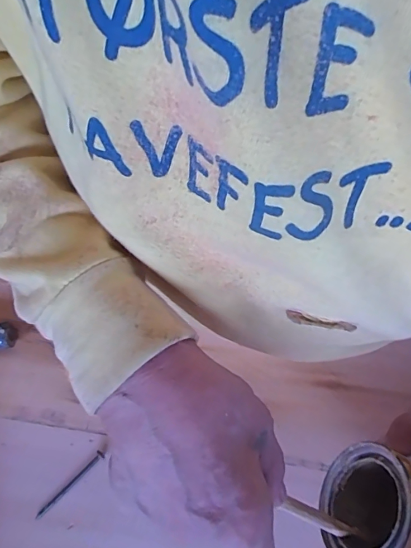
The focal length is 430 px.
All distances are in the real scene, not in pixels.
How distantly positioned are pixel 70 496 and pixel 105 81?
0.34 m

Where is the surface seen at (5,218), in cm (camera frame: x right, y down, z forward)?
(-10.8, -3.0, 23.1)

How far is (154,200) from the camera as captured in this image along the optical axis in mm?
200

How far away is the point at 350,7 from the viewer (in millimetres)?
111

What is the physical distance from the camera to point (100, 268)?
0.719 ft

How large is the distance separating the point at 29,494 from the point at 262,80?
1.250 ft

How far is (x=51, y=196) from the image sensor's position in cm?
22.6

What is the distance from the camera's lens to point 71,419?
0.38 metres

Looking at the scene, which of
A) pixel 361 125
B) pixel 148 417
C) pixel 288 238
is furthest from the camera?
pixel 148 417

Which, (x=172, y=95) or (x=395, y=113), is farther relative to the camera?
(x=172, y=95)

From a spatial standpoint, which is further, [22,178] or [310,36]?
[22,178]

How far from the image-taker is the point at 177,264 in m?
0.23

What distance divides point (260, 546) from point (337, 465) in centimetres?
14.7

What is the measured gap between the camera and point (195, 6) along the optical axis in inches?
4.22

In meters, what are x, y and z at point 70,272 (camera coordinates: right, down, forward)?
(-0.068, -0.001, 0.216)

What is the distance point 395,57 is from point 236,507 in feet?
0.66

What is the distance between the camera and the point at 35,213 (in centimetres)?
22.5

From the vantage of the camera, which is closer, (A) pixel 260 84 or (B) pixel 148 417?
(A) pixel 260 84

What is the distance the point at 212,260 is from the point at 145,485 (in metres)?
0.12

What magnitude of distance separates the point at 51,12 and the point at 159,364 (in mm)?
152

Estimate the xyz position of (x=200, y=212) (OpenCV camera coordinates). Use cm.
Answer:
(-0.2, -2.8, 19.2)

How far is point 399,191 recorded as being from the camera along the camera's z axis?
160 mm

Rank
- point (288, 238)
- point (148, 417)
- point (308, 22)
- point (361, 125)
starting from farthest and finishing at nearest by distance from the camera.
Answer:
1. point (148, 417)
2. point (288, 238)
3. point (361, 125)
4. point (308, 22)
